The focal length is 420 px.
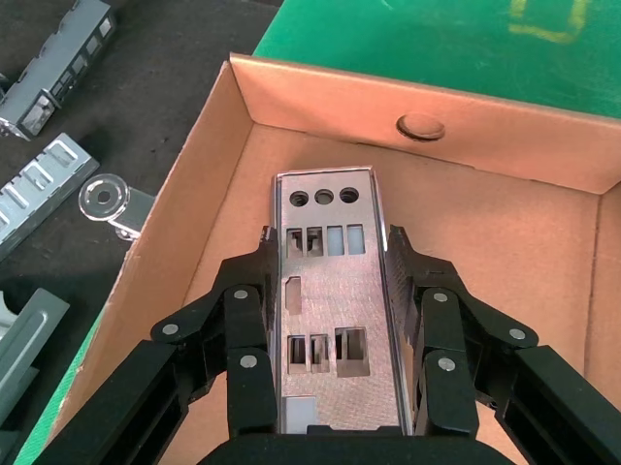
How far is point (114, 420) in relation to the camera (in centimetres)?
8.1

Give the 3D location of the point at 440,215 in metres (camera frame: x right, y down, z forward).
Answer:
(0.062, -0.008, 0.201)

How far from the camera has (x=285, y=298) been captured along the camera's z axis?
0.522 feet

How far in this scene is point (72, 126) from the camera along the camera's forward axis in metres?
0.34

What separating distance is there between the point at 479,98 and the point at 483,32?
93mm

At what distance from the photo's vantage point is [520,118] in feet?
0.56

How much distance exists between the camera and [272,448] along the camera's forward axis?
7.0 centimetres

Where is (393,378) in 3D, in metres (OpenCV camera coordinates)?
(0.028, 0.049, 0.139)

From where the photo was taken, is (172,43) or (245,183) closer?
(245,183)

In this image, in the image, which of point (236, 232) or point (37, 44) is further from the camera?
point (37, 44)

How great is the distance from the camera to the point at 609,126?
0.16 metres

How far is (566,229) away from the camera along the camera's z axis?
0.629 feet

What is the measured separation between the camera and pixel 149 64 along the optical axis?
35.5 cm

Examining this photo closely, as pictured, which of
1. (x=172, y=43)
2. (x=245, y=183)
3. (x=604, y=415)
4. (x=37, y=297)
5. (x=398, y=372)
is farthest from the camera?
(x=172, y=43)

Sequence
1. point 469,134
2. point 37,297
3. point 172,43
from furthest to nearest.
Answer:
point 172,43 > point 37,297 > point 469,134

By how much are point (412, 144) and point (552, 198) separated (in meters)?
0.07

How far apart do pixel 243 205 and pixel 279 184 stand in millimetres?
38

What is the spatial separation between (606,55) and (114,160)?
0.33 m

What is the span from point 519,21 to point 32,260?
1.131 feet

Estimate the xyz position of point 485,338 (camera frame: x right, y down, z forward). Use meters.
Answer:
(0.046, 0.028, 0.111)

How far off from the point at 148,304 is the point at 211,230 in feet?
0.17

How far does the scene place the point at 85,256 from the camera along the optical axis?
0.29 m
